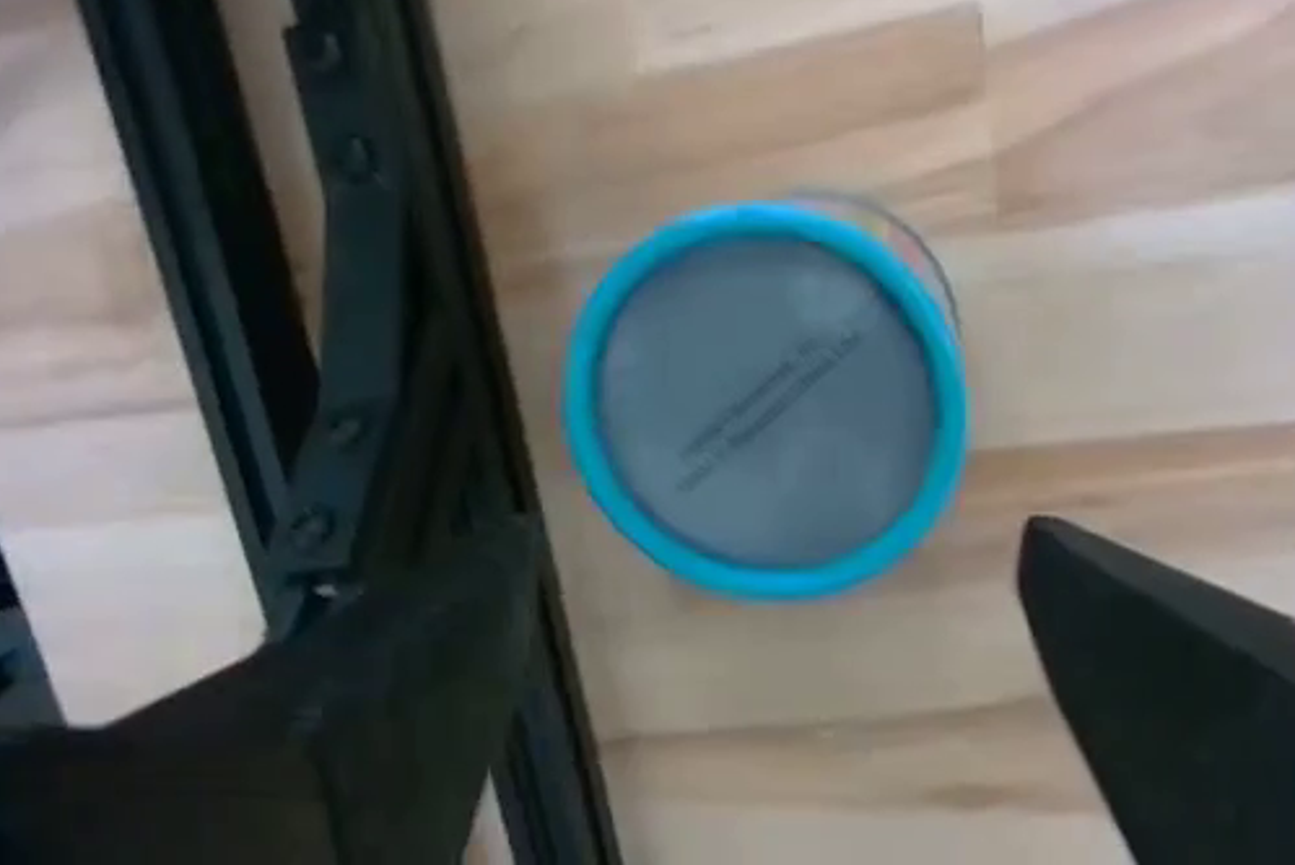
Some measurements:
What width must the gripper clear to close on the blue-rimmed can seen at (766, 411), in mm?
approximately 65 mm
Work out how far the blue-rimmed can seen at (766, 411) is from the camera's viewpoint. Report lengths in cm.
approximately 13.4 cm
